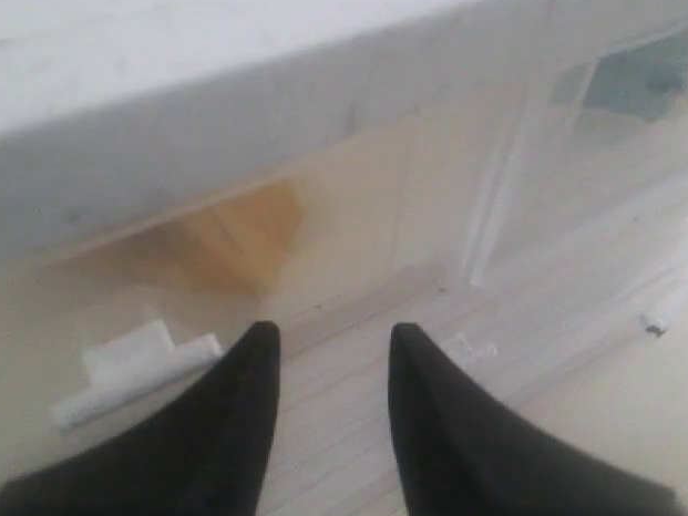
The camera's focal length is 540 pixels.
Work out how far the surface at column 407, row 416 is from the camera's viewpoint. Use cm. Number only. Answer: 9.4
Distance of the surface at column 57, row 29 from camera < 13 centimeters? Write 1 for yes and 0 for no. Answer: 1
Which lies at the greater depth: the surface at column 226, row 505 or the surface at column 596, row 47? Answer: surface at column 596, row 47
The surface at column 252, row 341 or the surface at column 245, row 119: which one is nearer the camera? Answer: surface at column 245, row 119
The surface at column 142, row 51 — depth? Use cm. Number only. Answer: 6.6
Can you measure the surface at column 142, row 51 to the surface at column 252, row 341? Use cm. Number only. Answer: 5.5
